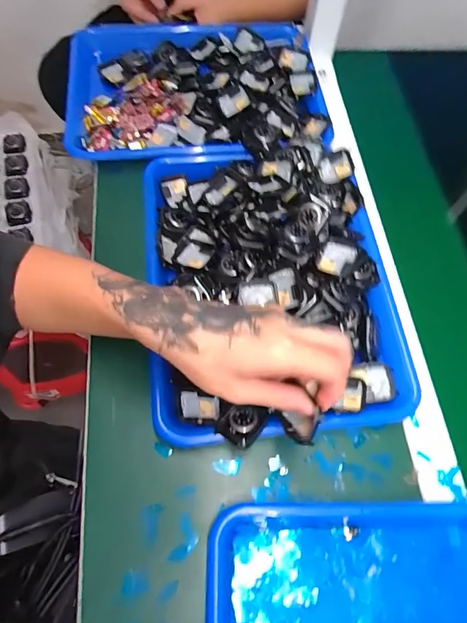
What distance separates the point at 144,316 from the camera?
29.0cm

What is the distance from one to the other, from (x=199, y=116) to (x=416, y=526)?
0.51 metres

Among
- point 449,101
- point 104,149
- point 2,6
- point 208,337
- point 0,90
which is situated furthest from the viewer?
point 0,90

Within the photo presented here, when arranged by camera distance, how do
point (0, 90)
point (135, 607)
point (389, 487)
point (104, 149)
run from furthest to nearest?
point (0, 90) → point (104, 149) → point (389, 487) → point (135, 607)

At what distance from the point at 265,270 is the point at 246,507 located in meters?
0.21

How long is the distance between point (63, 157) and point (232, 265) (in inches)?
46.93

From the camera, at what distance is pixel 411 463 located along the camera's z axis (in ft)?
1.24

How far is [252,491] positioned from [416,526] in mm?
143

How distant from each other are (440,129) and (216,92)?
492 mm

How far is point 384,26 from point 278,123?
1.16 m

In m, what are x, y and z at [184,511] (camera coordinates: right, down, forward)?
(-0.043, 0.176, 0.355)

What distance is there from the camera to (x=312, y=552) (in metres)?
0.34

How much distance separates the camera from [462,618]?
12.71 inches

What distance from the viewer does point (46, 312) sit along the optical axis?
1.157 ft

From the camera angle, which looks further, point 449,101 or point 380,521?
point 449,101

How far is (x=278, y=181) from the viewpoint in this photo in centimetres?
45.9

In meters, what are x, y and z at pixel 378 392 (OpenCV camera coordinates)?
(0.140, 0.079, 0.393)

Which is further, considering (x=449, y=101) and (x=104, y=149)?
(x=449, y=101)

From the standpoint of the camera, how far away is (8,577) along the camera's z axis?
0.41 m

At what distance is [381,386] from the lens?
0.40 m

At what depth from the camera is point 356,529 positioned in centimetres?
34.4

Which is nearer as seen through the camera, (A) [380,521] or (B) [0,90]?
(A) [380,521]

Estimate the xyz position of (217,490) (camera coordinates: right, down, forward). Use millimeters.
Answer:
(-14, 160, 362)
